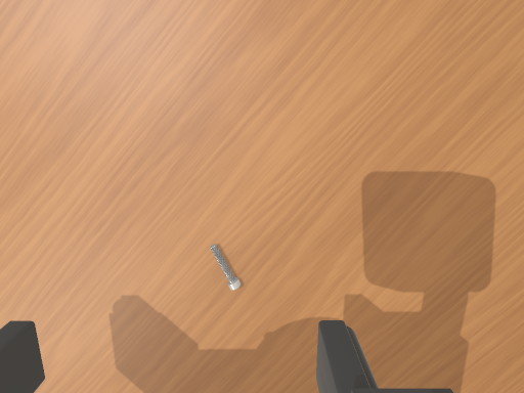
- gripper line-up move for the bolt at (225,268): 1.0 cm right; 0.8 cm up
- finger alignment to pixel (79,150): 4.2 cm left; 5.3 cm up
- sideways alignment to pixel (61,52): 4.4 cm left
